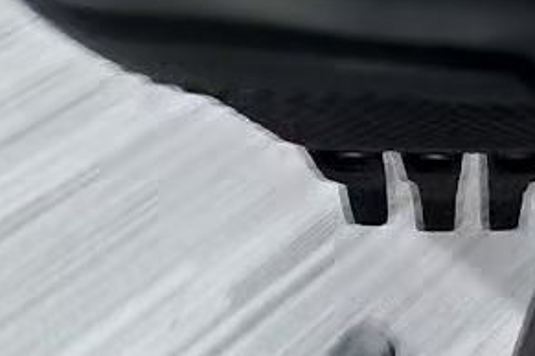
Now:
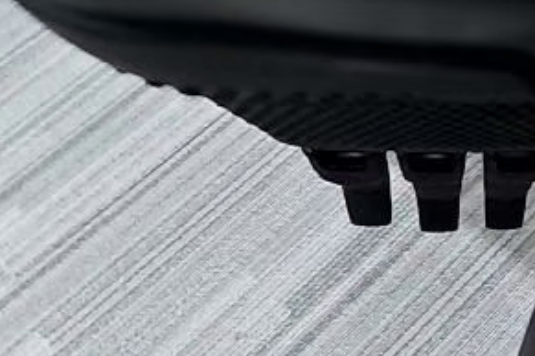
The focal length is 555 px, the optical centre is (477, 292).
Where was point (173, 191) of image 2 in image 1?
[121, 184]
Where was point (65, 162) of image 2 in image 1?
[12, 152]
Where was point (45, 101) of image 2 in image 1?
out of view
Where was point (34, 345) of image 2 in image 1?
out of view
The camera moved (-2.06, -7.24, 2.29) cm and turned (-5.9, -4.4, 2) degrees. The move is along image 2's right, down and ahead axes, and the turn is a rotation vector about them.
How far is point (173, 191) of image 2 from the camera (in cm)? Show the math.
Match in image 1: (121, 184)
Lens distortion: small
With the camera's turn undone = (121, 184) rotated by (5.9, 4.4, -2) degrees = (167, 141)
Disparity in y = 141 − 191 = -50 px
Pixels from centre = 141 − 292 = -151 px
Depth = (focal length × move down − pixels from centre × move ahead) / disparity = (555 × (-7.24) − (-151) × 2.29) / (-50) = (-4018.2 − (-345.79)) / (-50) = -3672.41 / (-50) = 73.4 cm
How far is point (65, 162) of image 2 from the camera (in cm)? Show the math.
Match in image 1: (12, 152)
Lens distortion: small
With the camera's turn undone = (12, 152) rotated by (5.9, 4.4, -2) degrees = (63, 115)
Disparity in y = 115 − 162 = -47 px
Pixels from centre = 115 − 292 = -177 px
Depth = (focal length × move down − pixels from centre × move ahead) / disparity = (555 × (-7.24) − (-177) × 2.29) / (-47) = (-4018.2 − (-405.33)) / (-47) = -3612.87 / (-47) = 76.9 cm
